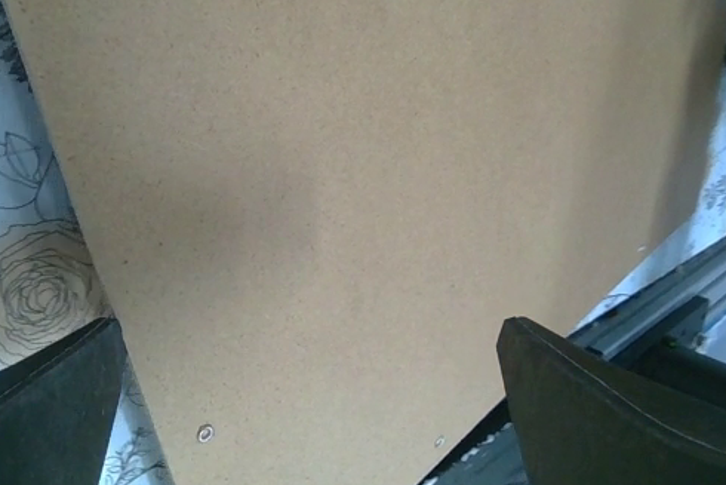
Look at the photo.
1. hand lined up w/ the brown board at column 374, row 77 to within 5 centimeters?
Yes
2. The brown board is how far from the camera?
Depth: 19.7 centimeters.
